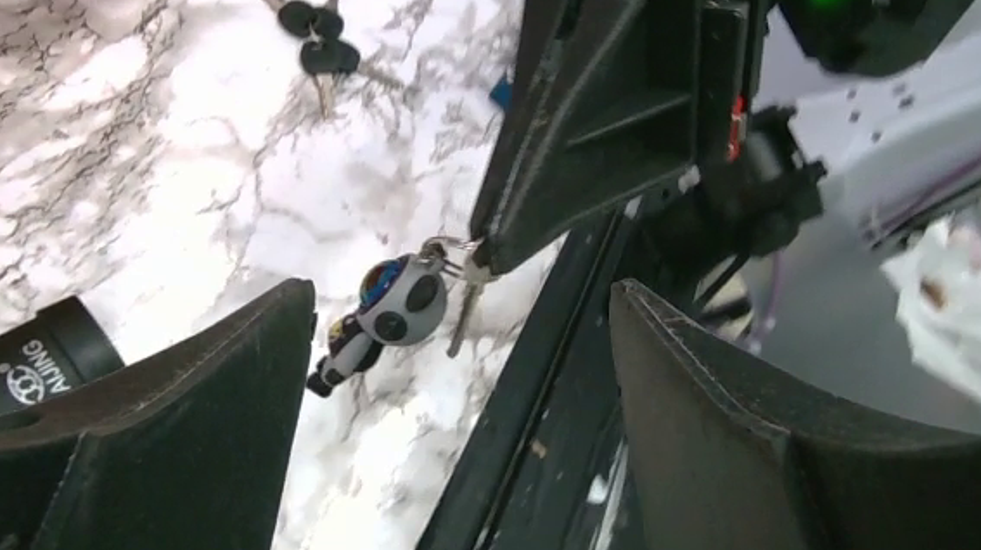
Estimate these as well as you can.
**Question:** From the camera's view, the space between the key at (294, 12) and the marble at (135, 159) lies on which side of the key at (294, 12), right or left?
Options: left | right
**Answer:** left

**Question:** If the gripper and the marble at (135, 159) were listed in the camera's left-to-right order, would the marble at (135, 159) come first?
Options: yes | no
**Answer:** yes

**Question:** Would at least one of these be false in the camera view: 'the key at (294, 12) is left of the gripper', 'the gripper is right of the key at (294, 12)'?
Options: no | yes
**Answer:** no

